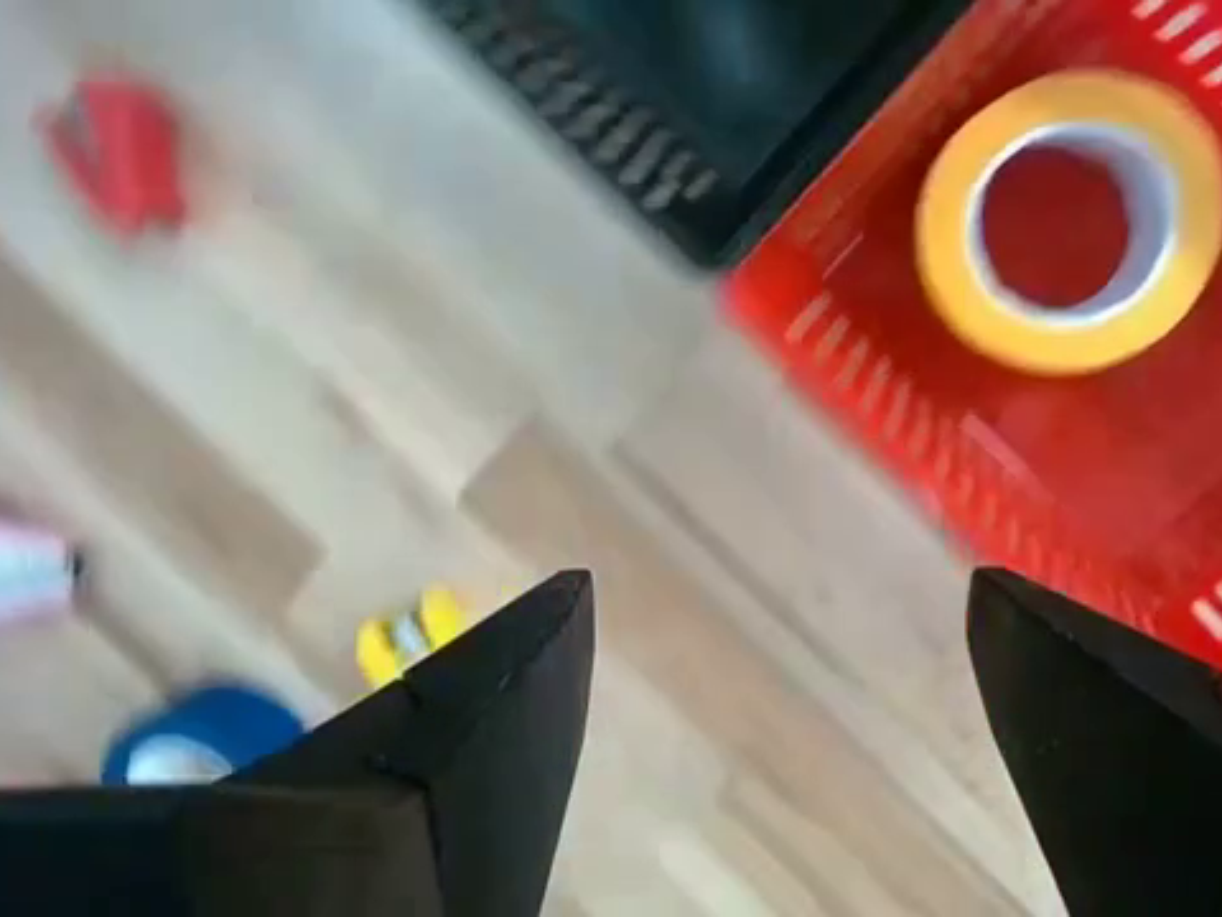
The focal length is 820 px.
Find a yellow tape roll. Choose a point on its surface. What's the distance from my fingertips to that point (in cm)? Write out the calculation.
Where the fingertips would meet: pixel (790, 598), depth ≈ 10.9 cm
Yellow tape roll: pixel (1111, 115), depth ≈ 16.5 cm
Ahead = object depth - fingertip depth = 16.5 - 10.9 = 5.6 cm
Right of the fingertips ≈ 7.1 cm
Down from the fingertips ≈ -8.8 cm
Straight-line distance = √(ahead² + right² + down²) = √(5.6² + 7.1² + (-8.8)²) = 12.6 cm
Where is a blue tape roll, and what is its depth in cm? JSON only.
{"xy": [222, 727], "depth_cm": 25.9}
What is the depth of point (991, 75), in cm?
18.5
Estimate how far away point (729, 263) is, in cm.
15.5
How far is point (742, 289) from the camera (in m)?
0.157
